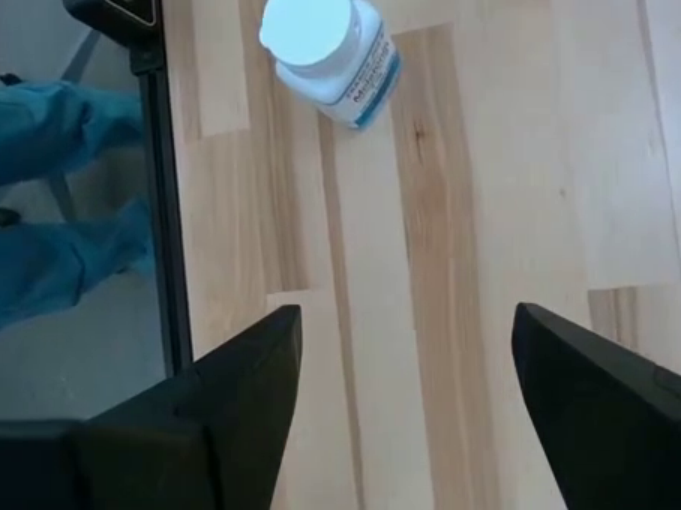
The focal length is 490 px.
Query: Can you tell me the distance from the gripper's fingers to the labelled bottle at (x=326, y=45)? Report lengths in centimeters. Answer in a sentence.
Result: The distance separating the labelled bottle at (x=326, y=45) from the fingertips is 13.4 centimeters.
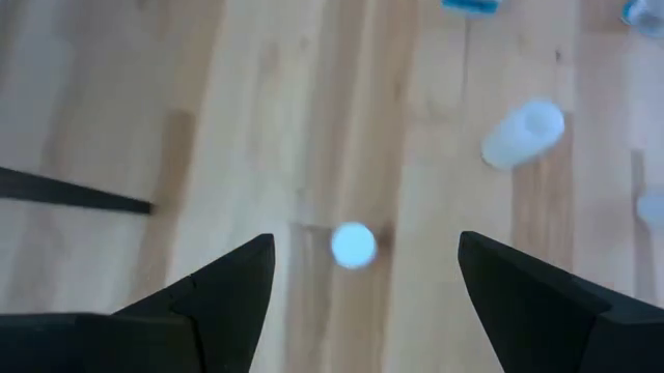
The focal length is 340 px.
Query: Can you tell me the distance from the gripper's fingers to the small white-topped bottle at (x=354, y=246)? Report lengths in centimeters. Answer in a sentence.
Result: The distance separating the small white-topped bottle at (x=354, y=246) from the fingertips is 9.2 centimeters.
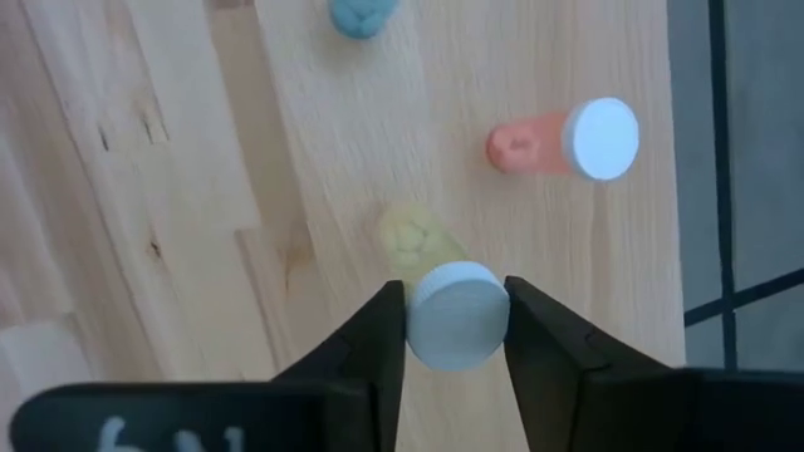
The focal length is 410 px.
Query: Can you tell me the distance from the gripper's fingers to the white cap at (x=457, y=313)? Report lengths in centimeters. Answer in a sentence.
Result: The distance separating the white cap at (x=457, y=313) from the fingertips is 1.5 centimeters.
